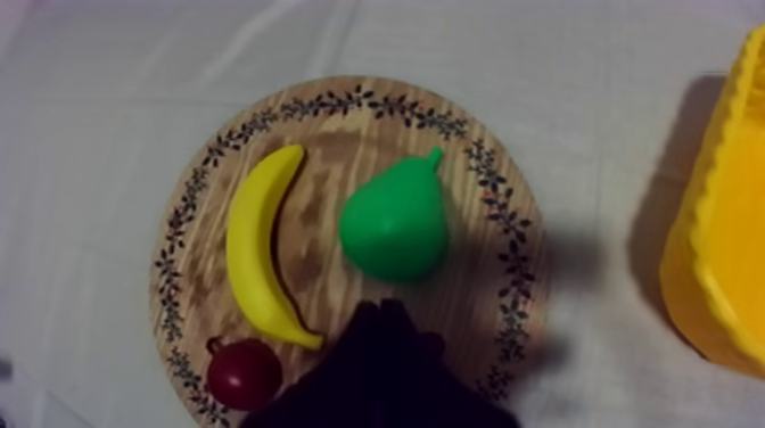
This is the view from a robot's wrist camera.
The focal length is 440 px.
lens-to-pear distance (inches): 10.2
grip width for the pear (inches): 2.6
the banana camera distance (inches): 11.4
